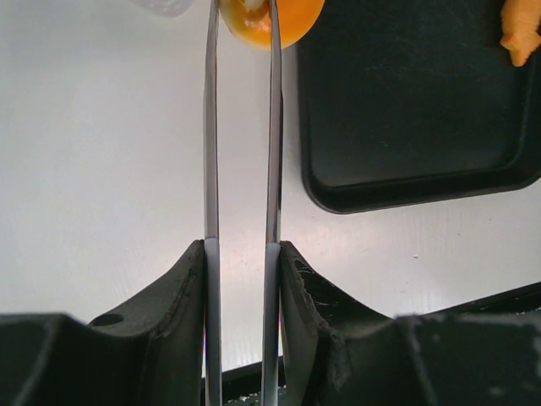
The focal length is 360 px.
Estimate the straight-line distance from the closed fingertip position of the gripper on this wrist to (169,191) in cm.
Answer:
15.8

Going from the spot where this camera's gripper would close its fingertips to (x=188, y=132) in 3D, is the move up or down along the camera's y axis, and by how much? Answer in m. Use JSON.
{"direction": "up", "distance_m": 0.073}

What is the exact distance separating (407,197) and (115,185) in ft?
0.803

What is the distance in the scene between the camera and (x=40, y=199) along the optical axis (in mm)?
264

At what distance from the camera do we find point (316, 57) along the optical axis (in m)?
0.288

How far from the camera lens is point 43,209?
267 millimetres

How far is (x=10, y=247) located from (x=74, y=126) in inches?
4.27

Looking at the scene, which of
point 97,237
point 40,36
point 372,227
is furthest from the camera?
point 372,227

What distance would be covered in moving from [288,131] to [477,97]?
0.575 ft

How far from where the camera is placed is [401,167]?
0.333 meters

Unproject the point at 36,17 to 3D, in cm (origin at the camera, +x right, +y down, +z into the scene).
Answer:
(-15.8, -12.5, 23.4)

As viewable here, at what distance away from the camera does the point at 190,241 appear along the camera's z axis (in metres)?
0.303

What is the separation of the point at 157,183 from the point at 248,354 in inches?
7.35

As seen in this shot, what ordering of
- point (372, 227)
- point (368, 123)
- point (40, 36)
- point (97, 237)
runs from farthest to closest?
point (372, 227) → point (368, 123) → point (97, 237) → point (40, 36)

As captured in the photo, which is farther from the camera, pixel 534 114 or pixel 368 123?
pixel 534 114

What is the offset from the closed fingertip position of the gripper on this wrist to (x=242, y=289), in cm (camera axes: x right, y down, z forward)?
(-1.5, 6.0, 17.8)

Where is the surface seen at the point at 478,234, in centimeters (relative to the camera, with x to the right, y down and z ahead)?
(20.7, 3.2, 37.6)

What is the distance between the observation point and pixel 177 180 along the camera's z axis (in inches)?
11.29

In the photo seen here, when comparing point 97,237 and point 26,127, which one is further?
point 97,237

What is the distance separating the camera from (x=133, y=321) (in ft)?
0.226

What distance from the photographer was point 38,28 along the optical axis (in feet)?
0.773

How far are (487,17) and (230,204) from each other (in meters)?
0.266

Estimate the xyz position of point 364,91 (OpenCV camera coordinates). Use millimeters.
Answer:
(77, -92, 305)

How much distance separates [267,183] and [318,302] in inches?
8.48

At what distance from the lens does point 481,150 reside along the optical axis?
349mm

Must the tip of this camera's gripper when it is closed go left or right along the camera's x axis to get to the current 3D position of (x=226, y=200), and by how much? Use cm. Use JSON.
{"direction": "left", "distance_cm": 2.6}
